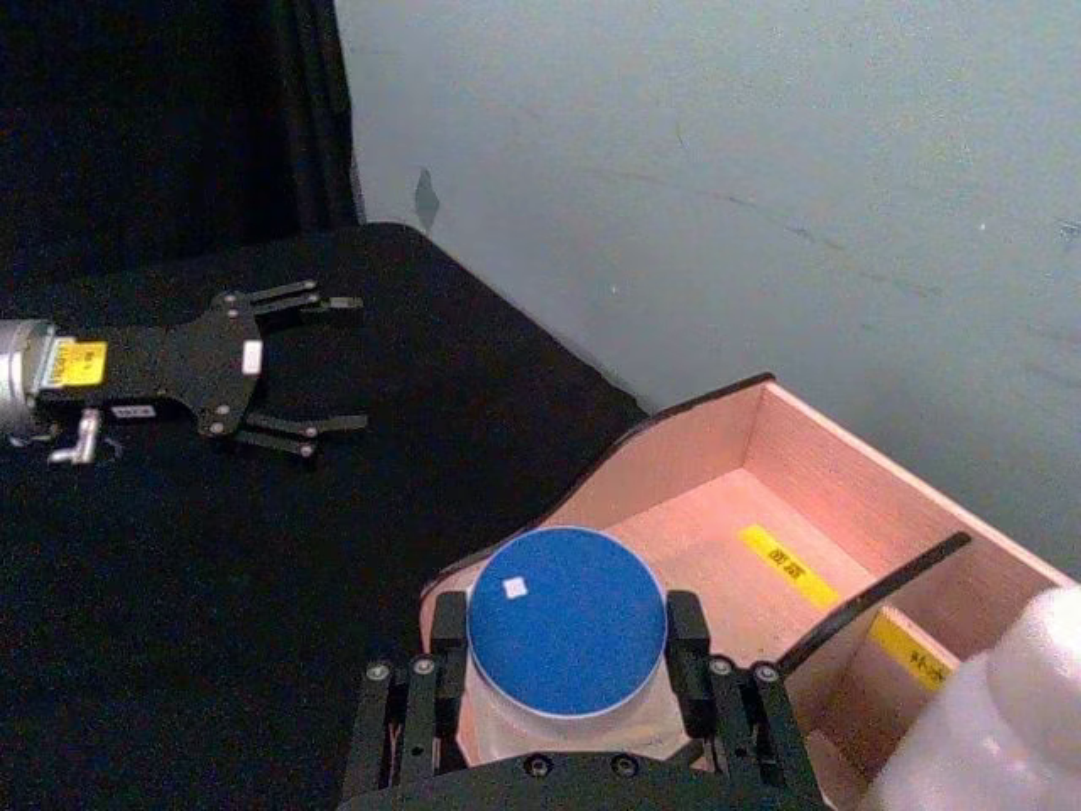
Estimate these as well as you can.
> 25 millimetres of clearance, enough for the round blue lid near x=564, y=624? Yes or no?
No
> Of the round blue lid near x=564, y=624 and the thin dark divider near x=884, y=585, which one is farther from the camera?
thin dark divider
